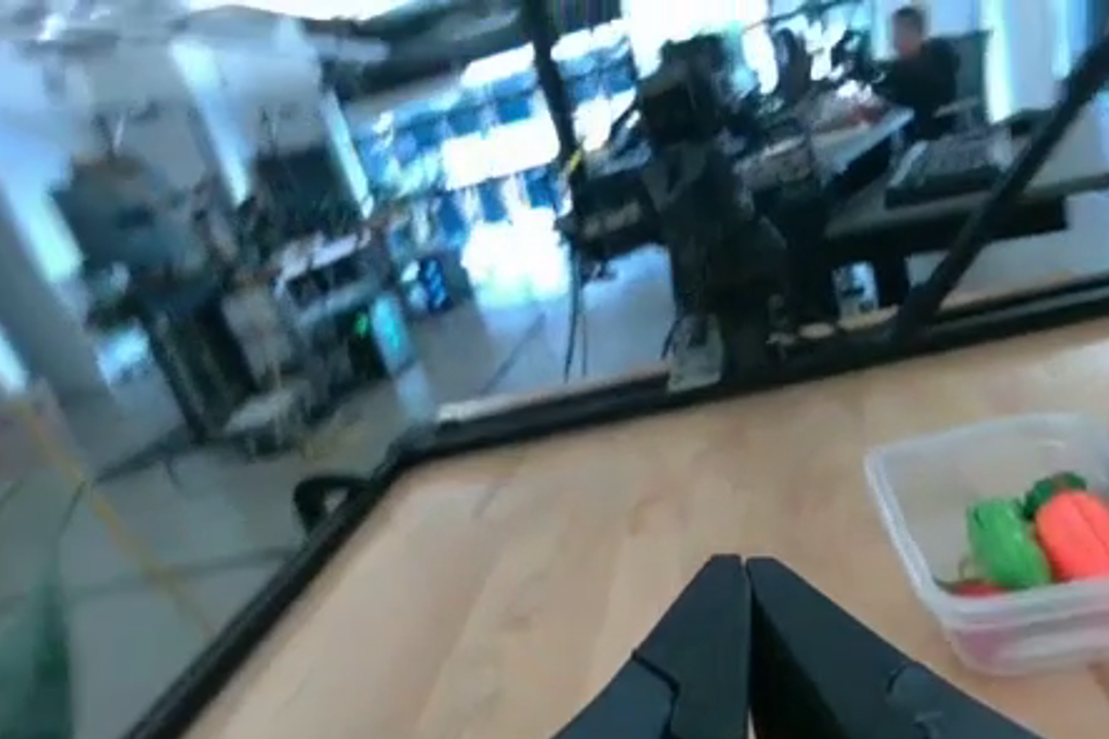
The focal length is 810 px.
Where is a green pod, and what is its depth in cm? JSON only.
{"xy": [1007, 552], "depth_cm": 38.7}
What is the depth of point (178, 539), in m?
3.26
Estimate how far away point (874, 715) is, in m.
0.06
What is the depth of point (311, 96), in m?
4.40
